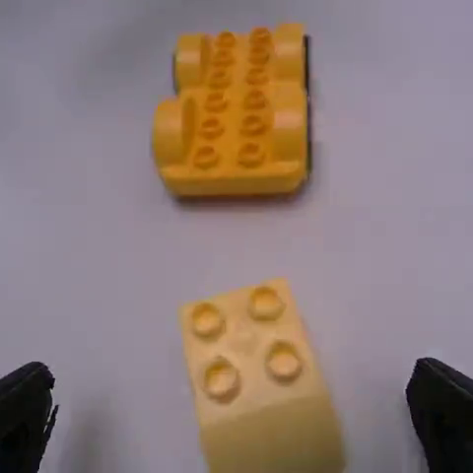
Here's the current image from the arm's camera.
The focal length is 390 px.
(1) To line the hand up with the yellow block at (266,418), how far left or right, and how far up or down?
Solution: 0.8 centimetres to the right, then 0.6 centimetres down.
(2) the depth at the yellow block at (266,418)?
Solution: 9.2 centimetres.
